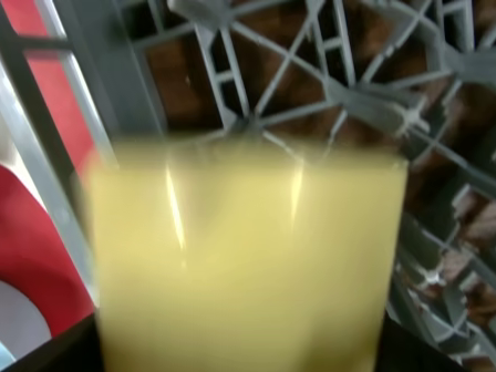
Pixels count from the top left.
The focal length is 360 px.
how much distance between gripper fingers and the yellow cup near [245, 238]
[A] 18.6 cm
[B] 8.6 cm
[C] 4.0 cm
[C] 4.0 cm
